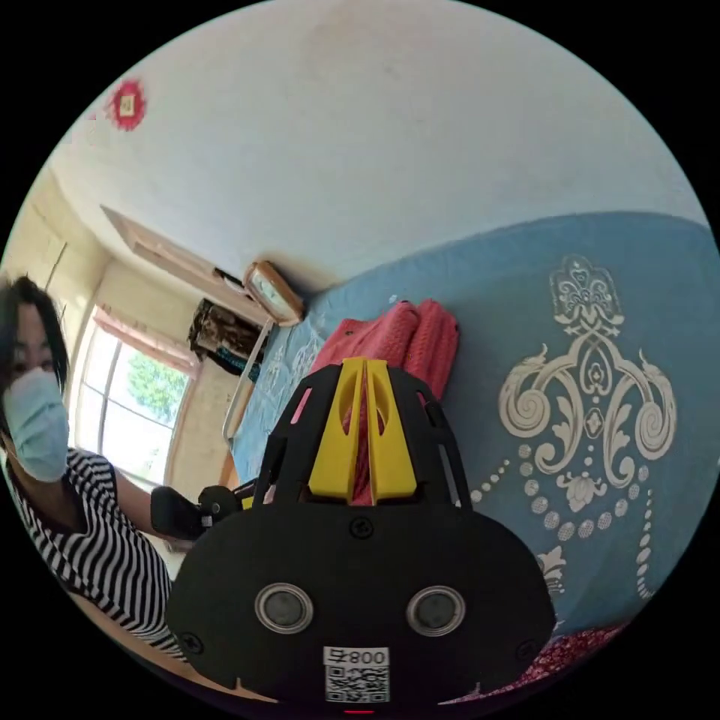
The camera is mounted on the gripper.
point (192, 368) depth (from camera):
238.0 cm
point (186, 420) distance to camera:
236.5 cm
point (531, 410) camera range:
18.8 cm
